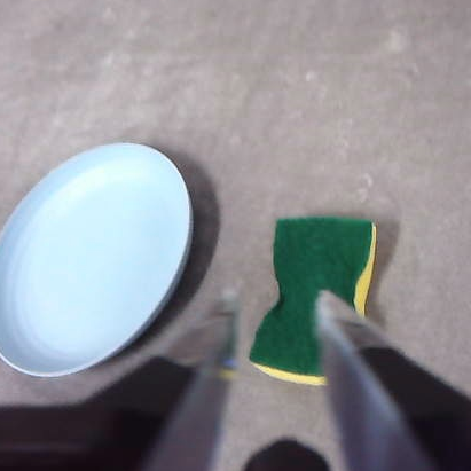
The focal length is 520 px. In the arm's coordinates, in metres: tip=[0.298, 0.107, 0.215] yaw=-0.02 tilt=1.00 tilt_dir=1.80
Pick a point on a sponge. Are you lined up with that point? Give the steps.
Sponge: at (321, 252)
Spot straight below the gripper: (400, 441)
Gap right in the image ≈ -0.029 m
Gap up in the image ≈ 0.105 m
Image right, in the arm's axes = (cos(yaw), sin(yaw)) = (cos(-0.02), sin(-0.02)) = (1.000, -0.020)
Image up, in the arm's axes = (-sin(yaw), cos(yaw)) = (0.020, 1.000)
Move = gap right * image right + gap up * image up = -0.029 * (1.000, -0.020) + 0.105 * (0.020, 1.000) = (-0.027, 0.106) m
Target = tip + move = (0.298, 0.107) + (-0.027, 0.106) = (0.271, 0.213) m
Length of the move = sqrt((-0.027)^2 + 0.106^2) = 0.109 m
Lined up (within 0.02 m)? 0.109 >= 0.02, so no
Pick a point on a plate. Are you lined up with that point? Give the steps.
Plate: at (89, 254)
Spot straight below the gripper: (400, 441)
Gap right in the image ≈ -0.244 m
Gap up in the image ≈ 0.159 m
Image right, in the arm's axes = (cos(yaw), sin(yaw)) = (cos(-0.02), sin(-0.02)) = (1.000, -0.020)
Image up, in the arm's axes = (-sin(yaw), cos(yaw)) = (0.020, 1.000)
Move = gap right * image right + gap up * image up = -0.244 * (1.000, -0.020) + 0.159 * (0.020, 1.000) = (-0.241, 0.164) m
Target = tip + move = (0.298, 0.107) + (-0.241, 0.164) = (0.057, 0.271) m
Length of the move = sqrt((-0.241)^2 + 0.164^2) = 0.292 m
Lined up (within 0.02 m)? 0.292 >= 0.02, so no
